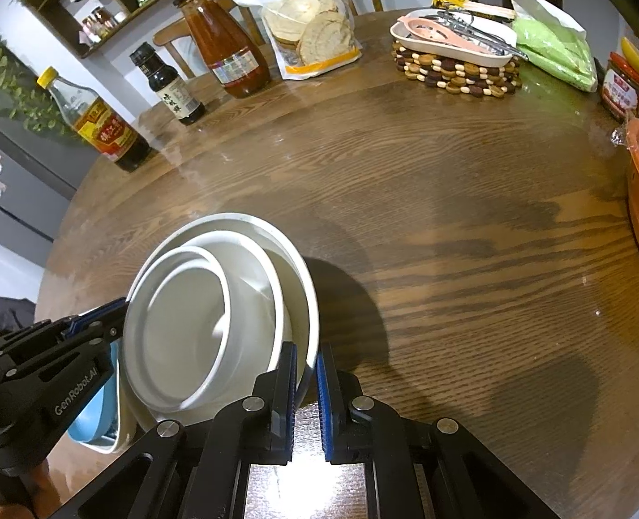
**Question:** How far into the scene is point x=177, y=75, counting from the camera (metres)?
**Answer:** 0.292 metres

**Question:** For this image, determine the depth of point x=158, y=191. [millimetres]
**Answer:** 305 millimetres

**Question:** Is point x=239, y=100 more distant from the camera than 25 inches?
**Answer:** no

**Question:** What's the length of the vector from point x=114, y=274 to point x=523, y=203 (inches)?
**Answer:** 16.6 inches

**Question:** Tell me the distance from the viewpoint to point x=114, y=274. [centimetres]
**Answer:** 26.9 centimetres

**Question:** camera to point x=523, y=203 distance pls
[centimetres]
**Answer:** 16.5 centimetres

